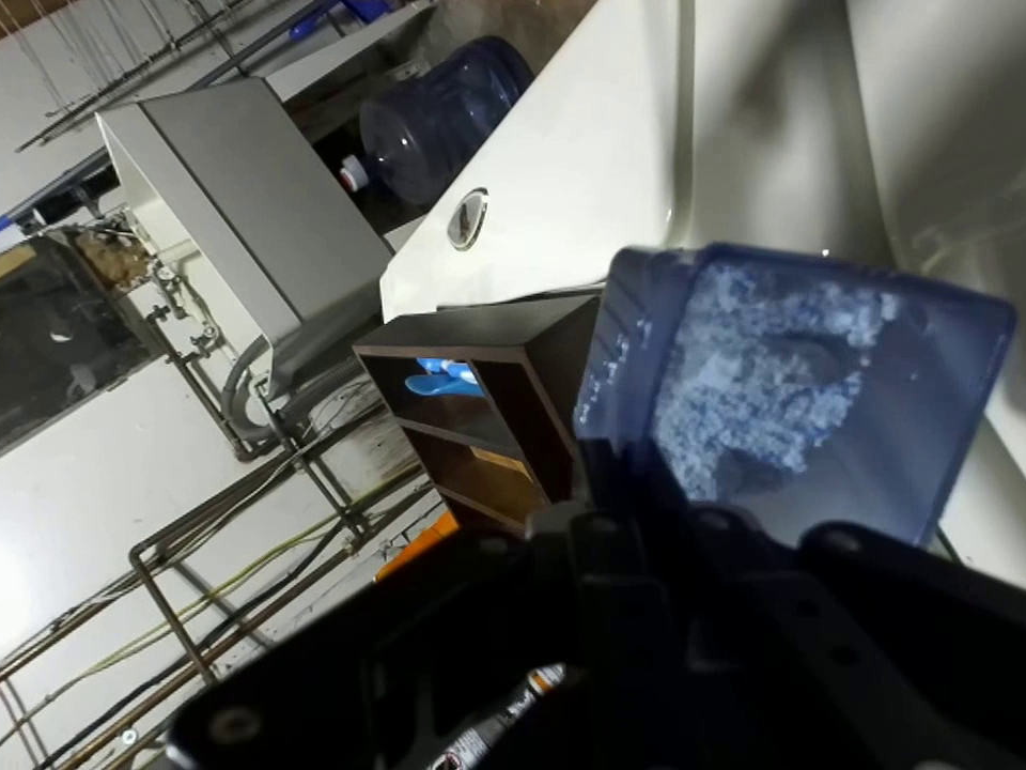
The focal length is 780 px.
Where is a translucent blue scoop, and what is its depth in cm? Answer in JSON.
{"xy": [789, 378], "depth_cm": 15.2}
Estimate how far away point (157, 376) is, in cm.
262.7
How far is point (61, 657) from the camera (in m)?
2.430
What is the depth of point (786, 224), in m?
0.275
